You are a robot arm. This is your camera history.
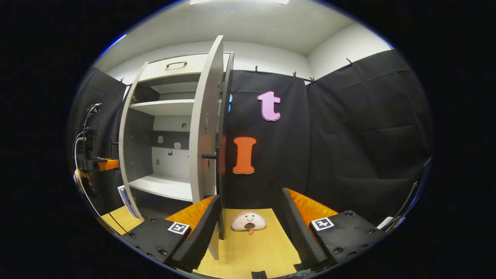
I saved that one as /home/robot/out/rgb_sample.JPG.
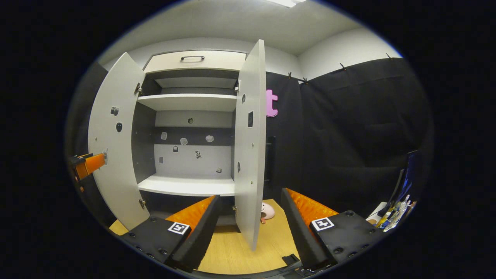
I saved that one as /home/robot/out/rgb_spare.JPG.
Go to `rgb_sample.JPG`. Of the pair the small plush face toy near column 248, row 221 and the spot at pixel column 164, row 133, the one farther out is the spot at pixel column 164, row 133.
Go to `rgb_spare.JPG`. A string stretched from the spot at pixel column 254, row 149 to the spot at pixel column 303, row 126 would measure 112.0 centimeters.
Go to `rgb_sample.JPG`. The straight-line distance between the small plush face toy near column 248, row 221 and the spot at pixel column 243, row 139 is 68.6 centimeters.
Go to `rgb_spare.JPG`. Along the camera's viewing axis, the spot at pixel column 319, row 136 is 113.0 centimeters out.
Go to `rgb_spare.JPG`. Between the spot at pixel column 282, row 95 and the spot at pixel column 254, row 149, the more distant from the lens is the spot at pixel column 282, row 95.
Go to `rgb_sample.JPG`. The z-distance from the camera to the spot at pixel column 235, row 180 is 95.4 centimeters.
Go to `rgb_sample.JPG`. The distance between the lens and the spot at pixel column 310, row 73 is 176.3 centimeters.
